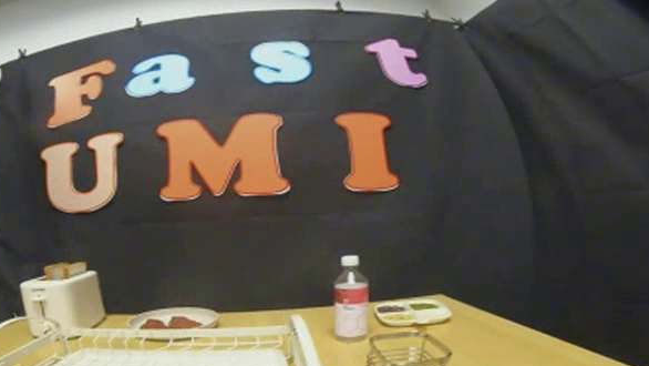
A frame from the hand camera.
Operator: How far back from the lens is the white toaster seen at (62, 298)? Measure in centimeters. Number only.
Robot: 53.4
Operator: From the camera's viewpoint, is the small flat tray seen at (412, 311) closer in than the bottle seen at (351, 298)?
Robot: Nope
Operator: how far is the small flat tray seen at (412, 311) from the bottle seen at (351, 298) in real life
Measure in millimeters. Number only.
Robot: 237
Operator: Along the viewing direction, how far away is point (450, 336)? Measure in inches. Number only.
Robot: 23.1
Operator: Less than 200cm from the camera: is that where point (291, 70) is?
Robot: Yep
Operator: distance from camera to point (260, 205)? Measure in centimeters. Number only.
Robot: 93.3
